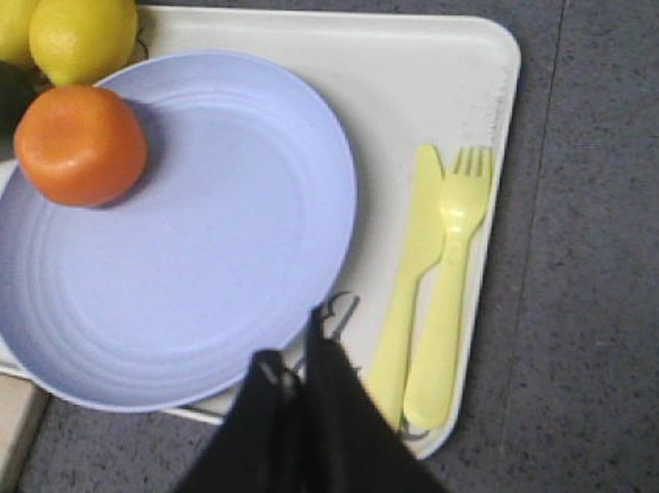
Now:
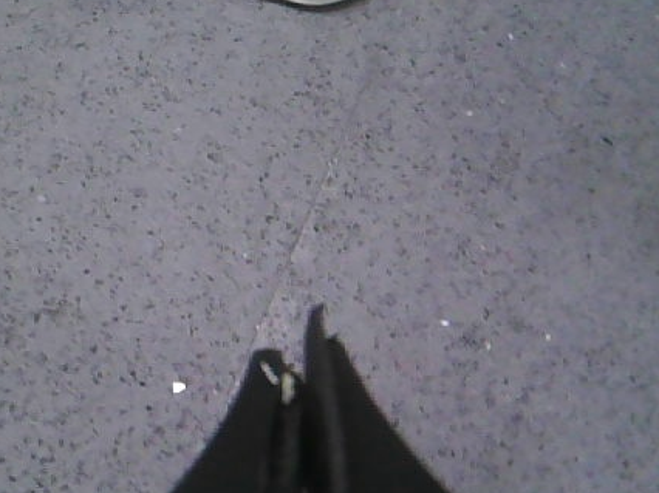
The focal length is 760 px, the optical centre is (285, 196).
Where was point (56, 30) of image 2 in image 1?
out of view
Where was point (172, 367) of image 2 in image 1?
out of view
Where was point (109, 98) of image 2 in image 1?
out of view
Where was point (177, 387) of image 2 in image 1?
out of view
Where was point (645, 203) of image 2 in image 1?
out of view
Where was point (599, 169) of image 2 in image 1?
out of view
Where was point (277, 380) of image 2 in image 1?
on the gripper
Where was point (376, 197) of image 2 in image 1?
out of view
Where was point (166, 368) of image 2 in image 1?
out of view
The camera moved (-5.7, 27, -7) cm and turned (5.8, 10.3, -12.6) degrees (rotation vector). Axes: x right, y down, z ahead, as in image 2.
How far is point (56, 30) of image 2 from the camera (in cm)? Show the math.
Match in image 1: out of view, so can't triangulate
Estimated depth ≈ 41.6 cm
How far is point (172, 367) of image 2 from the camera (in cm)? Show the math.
Match in image 1: out of view, so can't triangulate
Estimated depth ≈ 31.0 cm
